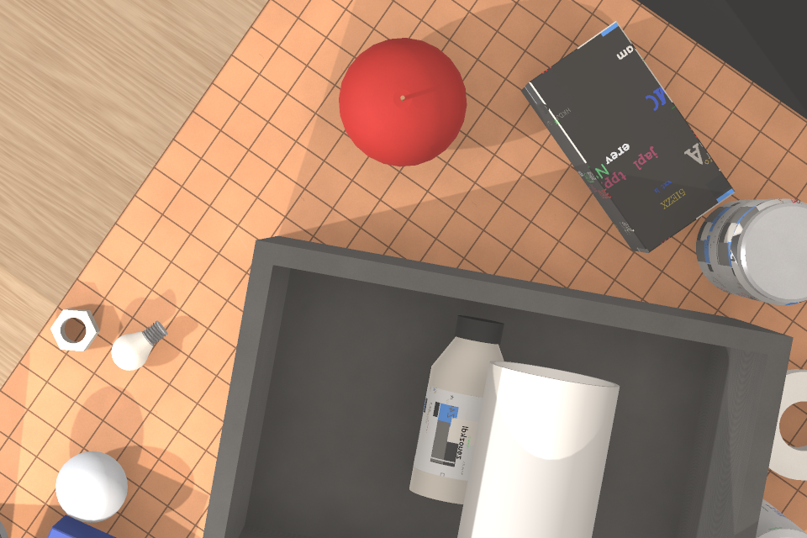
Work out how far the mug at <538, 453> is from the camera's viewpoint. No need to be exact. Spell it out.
One hundred one centimetres
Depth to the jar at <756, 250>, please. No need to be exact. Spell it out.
Ninety-eight centimetres
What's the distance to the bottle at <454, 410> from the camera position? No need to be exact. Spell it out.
One hundred seven centimetres
